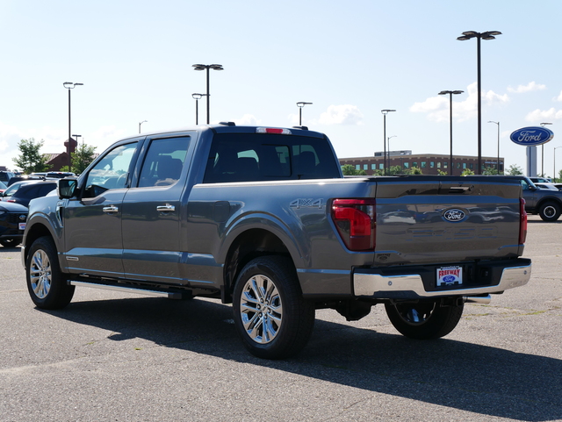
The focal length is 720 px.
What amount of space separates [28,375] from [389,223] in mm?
2948

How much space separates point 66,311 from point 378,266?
4.64 meters

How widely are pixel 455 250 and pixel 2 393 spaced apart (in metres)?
3.48

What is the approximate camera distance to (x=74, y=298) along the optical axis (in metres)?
9.65

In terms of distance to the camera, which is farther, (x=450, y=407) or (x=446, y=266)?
(x=446, y=266)

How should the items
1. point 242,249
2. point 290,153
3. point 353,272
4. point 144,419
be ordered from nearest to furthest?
point 144,419, point 353,272, point 242,249, point 290,153

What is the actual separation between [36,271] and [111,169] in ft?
6.21

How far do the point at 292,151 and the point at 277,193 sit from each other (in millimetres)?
1713

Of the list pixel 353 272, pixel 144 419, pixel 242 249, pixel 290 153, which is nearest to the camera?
pixel 144 419

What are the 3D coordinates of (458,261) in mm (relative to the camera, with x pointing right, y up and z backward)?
(1407, -396, -5668)

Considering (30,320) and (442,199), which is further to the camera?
(30,320)

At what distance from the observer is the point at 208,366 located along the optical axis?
5.68 metres

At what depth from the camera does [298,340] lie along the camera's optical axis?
571 cm

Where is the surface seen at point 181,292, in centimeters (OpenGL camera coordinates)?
(-94, -77, -676)

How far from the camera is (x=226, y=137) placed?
23.0 feet

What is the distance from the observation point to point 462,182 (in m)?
5.66

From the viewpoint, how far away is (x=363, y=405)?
459cm

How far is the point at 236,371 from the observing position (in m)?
5.53

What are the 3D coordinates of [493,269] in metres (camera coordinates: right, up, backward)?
(1.69, -0.47, -5.69)

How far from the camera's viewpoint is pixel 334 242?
534cm

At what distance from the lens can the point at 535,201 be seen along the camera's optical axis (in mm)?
29516

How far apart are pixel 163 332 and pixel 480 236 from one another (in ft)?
10.8

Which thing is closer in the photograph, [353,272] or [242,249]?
[353,272]
